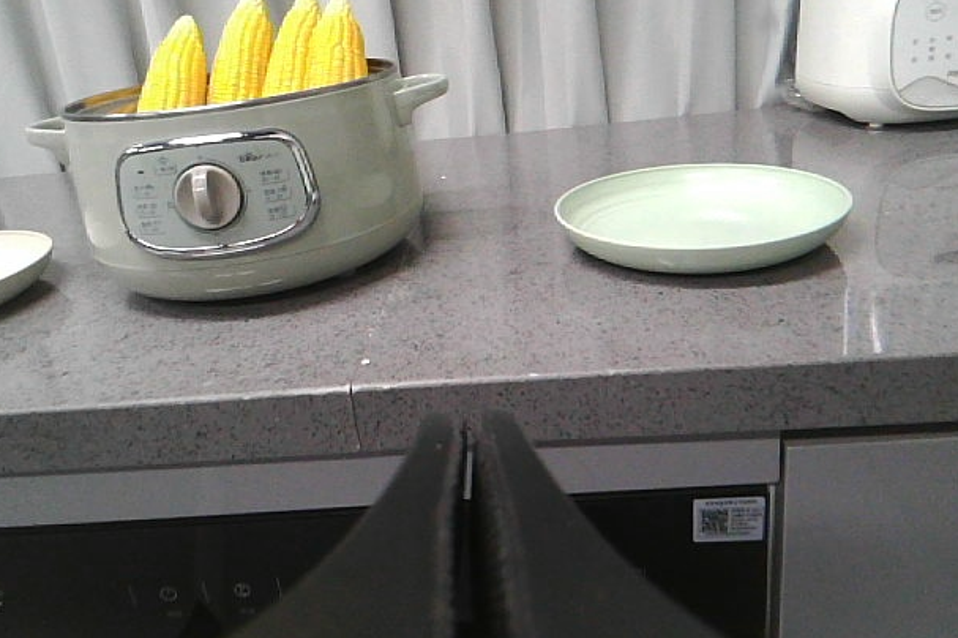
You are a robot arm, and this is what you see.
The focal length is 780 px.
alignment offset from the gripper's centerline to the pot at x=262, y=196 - Left by 126 mm / down by 59 mm.
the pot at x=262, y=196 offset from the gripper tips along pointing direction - 378 mm.
